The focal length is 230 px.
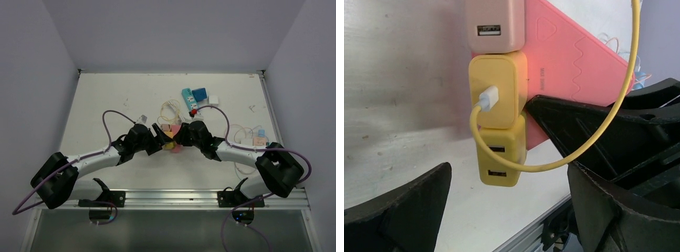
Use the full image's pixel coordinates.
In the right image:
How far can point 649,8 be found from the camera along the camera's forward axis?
59.3cm

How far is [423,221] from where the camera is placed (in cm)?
10.6

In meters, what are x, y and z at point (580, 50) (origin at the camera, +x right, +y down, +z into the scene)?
(0.045, -0.050, 0.149)

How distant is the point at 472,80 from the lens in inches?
5.04

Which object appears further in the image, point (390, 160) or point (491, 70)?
point (390, 160)

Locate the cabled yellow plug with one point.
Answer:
(501, 90)

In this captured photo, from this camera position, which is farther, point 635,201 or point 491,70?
point 491,70

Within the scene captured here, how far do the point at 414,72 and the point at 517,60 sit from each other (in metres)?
0.086

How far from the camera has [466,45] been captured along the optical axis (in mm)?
200

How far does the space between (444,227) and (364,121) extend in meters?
0.135

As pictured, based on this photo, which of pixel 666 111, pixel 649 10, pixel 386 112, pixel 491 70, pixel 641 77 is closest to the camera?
pixel 491 70

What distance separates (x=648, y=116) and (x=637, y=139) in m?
0.016

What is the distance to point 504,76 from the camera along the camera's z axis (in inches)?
4.89

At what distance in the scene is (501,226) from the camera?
1.030 ft

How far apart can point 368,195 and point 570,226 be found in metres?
0.406

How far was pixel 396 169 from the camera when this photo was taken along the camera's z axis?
180 mm

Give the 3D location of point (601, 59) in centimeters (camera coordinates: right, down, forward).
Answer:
(5.9, -4.4, 14.9)

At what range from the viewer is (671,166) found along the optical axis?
0.148 meters
